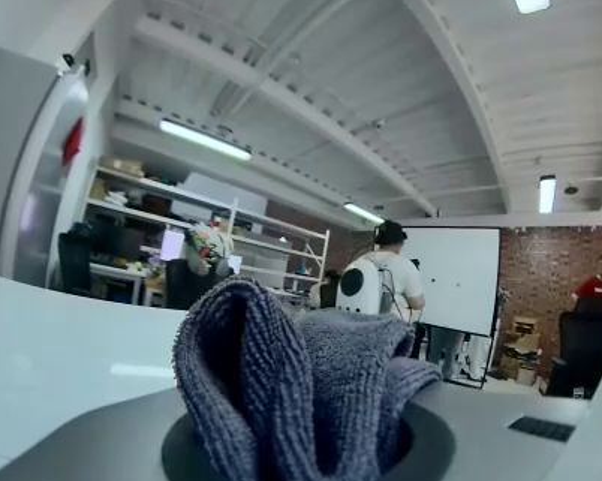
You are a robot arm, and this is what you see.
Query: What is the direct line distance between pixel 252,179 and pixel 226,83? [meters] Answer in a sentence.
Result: The direct distance between pixel 252,179 and pixel 226,83 works out to 1.974 meters.
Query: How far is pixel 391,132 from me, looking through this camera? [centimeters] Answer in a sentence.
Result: Along the camera's viewing axis, pixel 391,132 is 253.4 centimeters out.
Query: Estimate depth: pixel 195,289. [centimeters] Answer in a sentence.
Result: Along the camera's viewing axis, pixel 195,289 is 148.7 centimeters out.
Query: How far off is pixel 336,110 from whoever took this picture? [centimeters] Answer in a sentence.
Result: From the viewpoint of this photo, pixel 336,110 is 236.8 centimeters away.
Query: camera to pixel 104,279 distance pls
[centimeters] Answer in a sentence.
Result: Pixel 104,279 lies at roughly 218.5 centimeters from the camera.
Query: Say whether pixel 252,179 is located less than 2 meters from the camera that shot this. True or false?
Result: False.
